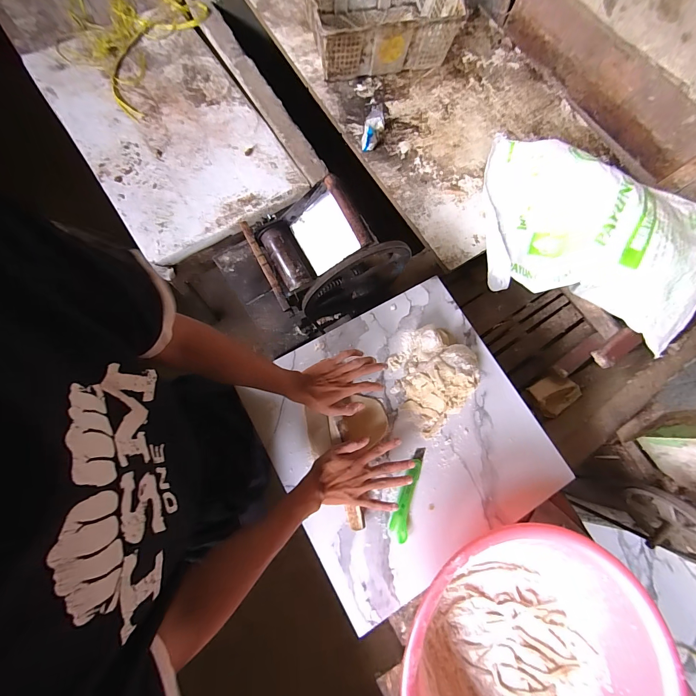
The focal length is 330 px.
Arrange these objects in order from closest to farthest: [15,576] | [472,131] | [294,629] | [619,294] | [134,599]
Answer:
[15,576], [134,599], [619,294], [472,131], [294,629]

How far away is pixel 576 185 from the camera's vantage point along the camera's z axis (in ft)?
2.802

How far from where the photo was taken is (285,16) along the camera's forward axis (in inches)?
42.18

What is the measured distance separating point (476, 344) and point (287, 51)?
1.155 m

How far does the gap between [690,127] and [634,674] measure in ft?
4.576

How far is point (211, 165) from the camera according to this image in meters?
0.984

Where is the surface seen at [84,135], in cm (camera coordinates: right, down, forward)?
(-78.7, -63.6, 97.4)

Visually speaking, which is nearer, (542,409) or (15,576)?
(15,576)

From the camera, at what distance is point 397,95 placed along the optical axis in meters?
1.074

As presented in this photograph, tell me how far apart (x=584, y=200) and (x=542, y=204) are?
0.094 metres

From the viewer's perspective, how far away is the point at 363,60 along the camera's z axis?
1018 mm

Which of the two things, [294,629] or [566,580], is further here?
[294,629]

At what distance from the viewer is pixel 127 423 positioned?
29.4cm

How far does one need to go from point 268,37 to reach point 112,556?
1467 mm

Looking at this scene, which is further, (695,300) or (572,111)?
(572,111)

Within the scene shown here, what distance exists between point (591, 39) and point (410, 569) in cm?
159.5

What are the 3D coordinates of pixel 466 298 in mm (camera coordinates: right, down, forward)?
(408, -169, 1120)

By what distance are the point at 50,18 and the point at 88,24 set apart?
0.139m

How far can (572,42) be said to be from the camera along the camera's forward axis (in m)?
1.078

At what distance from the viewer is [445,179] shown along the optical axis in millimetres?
1024

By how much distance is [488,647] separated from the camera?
561mm

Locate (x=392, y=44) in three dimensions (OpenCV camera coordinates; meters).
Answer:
(0.133, -0.916, 0.986)

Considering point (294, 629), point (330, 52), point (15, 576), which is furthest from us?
point (294, 629)
